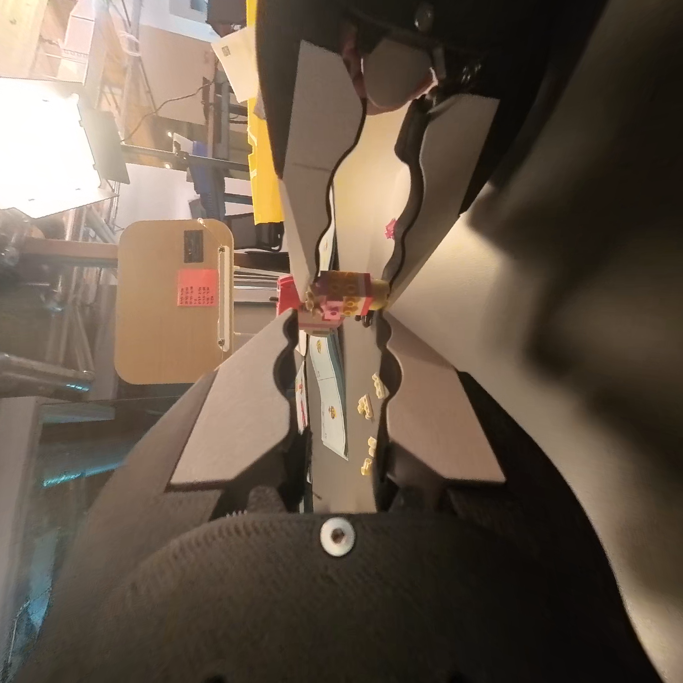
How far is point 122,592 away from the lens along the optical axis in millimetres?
45

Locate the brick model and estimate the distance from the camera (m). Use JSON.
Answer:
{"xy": [342, 295], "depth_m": 0.140}

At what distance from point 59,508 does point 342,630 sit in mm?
4878

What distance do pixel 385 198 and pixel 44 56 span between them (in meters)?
6.185

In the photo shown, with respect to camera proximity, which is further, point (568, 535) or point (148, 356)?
point (148, 356)

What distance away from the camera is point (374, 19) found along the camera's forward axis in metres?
0.087

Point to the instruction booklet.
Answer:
[329,388]

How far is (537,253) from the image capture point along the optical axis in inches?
4.65

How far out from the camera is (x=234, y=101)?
299.5 cm

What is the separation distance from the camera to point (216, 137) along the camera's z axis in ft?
7.150

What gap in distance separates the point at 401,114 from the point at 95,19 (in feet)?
20.203

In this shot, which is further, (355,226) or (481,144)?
(355,226)

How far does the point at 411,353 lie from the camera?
102 millimetres

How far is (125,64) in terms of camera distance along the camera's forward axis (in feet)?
16.352

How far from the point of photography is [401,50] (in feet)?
0.345

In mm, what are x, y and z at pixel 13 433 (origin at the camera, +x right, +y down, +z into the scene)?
(-2497, 703, 2183)

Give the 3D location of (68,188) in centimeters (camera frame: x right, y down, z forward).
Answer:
(-74.0, -41.4, 77.7)

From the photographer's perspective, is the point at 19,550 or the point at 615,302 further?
the point at 19,550

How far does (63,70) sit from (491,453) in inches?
225.50
